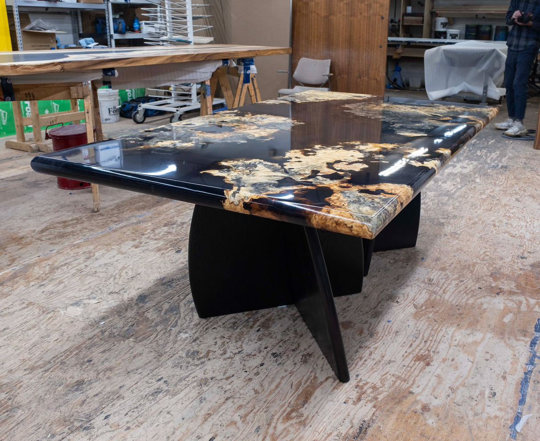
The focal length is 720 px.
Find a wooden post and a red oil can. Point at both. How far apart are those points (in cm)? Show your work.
Wooden post: at (90, 133), depth ≈ 432.7 cm
Red oil can: at (67, 143), depth ≈ 464.9 cm
Offset across the image ≈ 23.0 cm
Depth offset = 464.9 − 432.7 = 32.2 cm
Straight-line distance = √(offset across the image² + depth offset²) = √(23.0² + 32.2²) = 39.6 cm
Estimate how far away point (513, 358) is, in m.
3.089
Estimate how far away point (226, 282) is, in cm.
328.3
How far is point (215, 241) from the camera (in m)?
3.207
